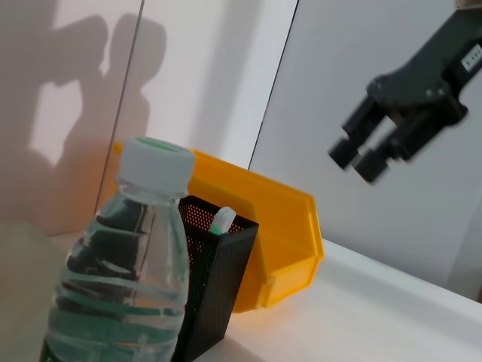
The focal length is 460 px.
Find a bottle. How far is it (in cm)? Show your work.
Pixel: (119, 299)
Endpoints: (74, 246), (188, 268)
Size in the image = √((188 − 74)² + (268 − 246)²) = 116 px
Actual size ≈ 5.1 cm
Depth = focal length × actual size / size in the image = 460 × 5.1 / 116 = 20.2 cm
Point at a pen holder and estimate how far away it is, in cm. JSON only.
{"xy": [218, 256], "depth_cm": 33.1}
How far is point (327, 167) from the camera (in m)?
0.844
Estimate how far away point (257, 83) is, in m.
0.804
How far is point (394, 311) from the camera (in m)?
0.581
